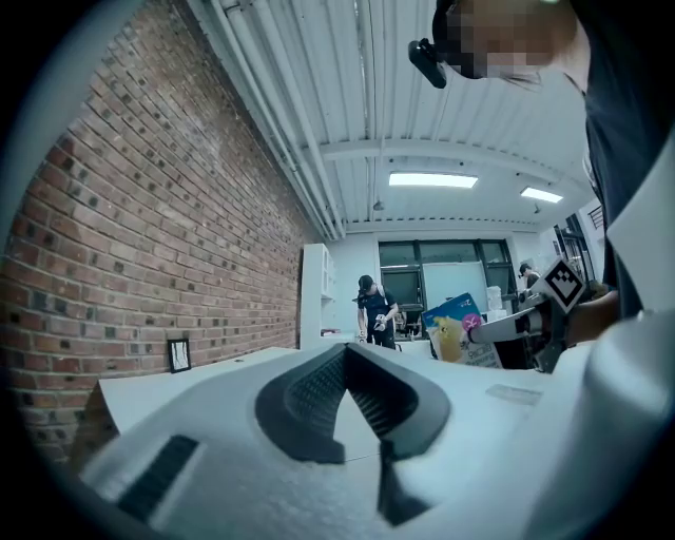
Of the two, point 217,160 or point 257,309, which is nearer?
point 217,160

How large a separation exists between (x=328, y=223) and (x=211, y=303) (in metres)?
2.261

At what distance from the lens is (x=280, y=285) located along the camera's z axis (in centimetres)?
153.8

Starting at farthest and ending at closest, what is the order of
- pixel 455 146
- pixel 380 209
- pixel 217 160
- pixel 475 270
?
pixel 475 270, pixel 380 209, pixel 455 146, pixel 217 160

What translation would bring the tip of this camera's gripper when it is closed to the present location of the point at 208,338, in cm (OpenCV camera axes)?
(-74.5, 34.4, 56.3)

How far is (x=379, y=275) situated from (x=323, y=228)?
1434mm

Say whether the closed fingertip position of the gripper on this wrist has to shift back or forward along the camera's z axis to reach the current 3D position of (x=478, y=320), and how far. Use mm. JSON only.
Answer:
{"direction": "forward", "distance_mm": 75}

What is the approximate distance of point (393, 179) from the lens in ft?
5.690

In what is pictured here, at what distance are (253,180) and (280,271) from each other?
0.880 m

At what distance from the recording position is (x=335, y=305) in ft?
9.636

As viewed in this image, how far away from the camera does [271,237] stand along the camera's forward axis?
141.5cm

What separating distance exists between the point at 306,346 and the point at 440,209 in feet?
11.289

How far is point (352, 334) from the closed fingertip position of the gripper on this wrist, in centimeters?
204.0

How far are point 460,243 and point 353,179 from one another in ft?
10.368

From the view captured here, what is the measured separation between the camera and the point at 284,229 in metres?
1.673

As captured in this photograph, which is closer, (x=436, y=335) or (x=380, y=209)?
(x=436, y=335)

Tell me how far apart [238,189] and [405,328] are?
3.609 m

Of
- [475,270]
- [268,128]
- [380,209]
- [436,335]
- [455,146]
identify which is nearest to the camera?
[436,335]

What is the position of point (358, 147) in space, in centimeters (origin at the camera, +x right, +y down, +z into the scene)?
(17.7, -137.6, 158.3)

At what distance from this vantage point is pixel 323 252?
6.787 feet

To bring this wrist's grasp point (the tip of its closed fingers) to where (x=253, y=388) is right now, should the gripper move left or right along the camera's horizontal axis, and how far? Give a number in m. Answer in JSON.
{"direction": "left", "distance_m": 0.045}

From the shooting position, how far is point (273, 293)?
1.402 meters

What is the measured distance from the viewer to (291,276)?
5.949 feet

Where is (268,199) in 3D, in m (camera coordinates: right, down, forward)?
(-0.698, -0.621, 1.350)

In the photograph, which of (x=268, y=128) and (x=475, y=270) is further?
(x=475, y=270)

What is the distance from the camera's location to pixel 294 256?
75.89 inches

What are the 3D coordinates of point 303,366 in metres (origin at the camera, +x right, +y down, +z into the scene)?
(-0.022, 0.055, 0.077)
